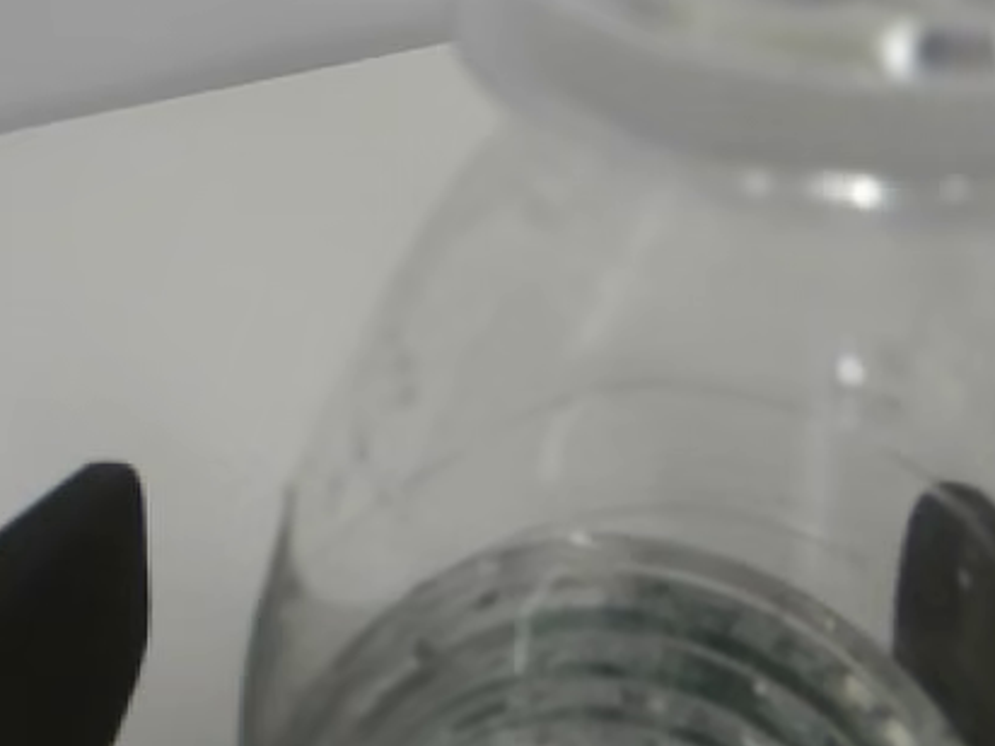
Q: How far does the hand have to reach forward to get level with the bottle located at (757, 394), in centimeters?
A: About 13.2cm, forward only.
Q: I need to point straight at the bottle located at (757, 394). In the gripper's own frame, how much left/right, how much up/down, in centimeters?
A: Go 5.1cm to the right and 6.1cm down.
